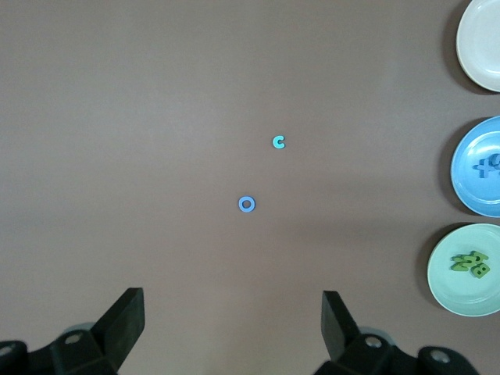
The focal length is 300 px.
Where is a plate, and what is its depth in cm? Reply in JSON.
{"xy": [466, 294], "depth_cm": 63.6}
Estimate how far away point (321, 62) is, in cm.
58.3
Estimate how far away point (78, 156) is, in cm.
62.0
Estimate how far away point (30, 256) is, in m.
0.654
